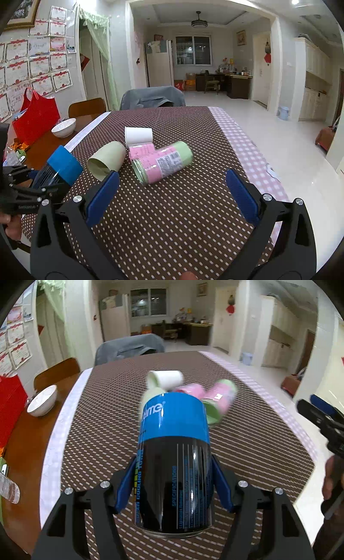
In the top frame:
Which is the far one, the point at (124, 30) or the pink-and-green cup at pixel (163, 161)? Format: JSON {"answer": "point at (124, 30)"}
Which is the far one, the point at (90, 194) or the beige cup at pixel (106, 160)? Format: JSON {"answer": "beige cup at pixel (106, 160)"}
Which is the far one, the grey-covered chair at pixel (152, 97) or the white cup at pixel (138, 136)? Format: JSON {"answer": "grey-covered chair"}
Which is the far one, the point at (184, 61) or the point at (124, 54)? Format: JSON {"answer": "point at (184, 61)"}
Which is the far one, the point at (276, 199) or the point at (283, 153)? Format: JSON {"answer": "point at (283, 153)"}
